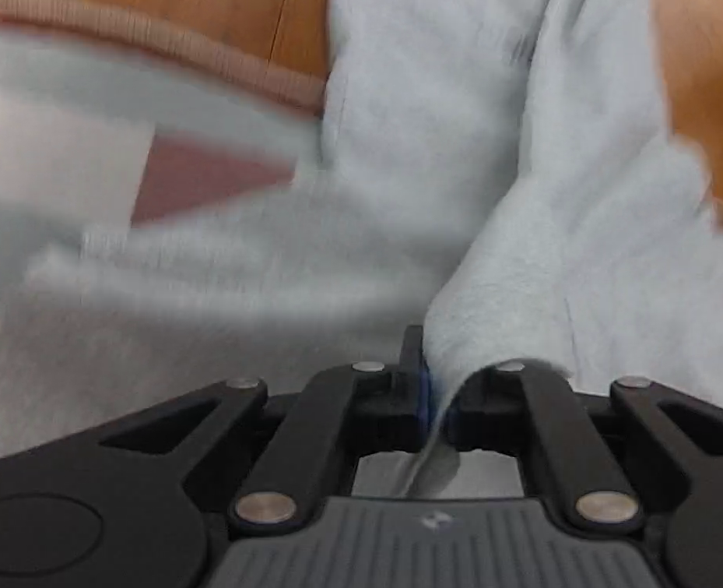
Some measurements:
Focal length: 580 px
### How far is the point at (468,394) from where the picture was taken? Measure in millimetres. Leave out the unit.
106

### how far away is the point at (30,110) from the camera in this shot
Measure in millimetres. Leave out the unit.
222

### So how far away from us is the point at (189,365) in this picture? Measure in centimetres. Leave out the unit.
20.3

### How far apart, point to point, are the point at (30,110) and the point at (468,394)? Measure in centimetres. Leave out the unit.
22.8

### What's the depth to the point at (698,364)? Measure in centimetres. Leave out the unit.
30.0

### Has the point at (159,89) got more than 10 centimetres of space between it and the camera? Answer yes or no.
yes

